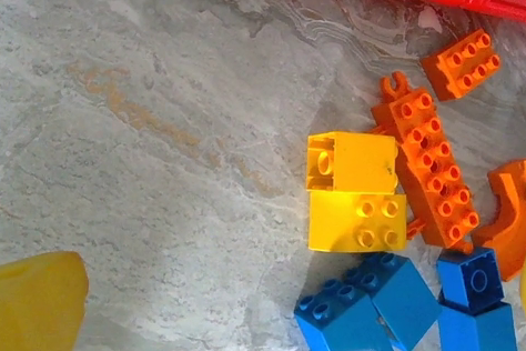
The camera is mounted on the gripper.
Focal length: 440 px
If this photo were flipped top-to-bottom, would the blue brick at (337, 319) appear to the left or right of the orange brick at (465, 63)? Answer: left
If a cloth were dragged sideways across the view toward the left, which would be the final one it met, the orange brick at (465, 63) or the blue brick at (337, 319)? Answer: the blue brick
